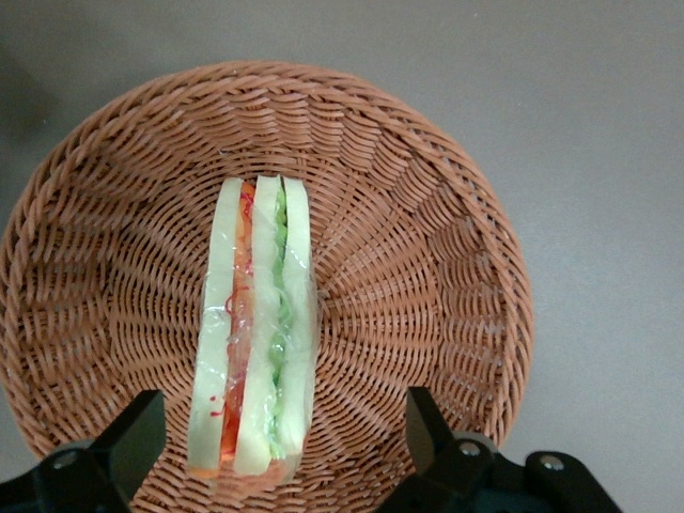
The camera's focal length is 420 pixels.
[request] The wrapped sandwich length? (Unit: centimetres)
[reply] 14.7
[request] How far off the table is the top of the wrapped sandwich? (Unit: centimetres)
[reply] 11.2
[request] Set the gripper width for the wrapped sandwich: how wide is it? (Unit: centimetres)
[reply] 5.3
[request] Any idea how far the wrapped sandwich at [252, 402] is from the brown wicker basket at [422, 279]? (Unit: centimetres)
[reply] 13.2
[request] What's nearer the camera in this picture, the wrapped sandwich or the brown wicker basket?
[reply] wrapped sandwich
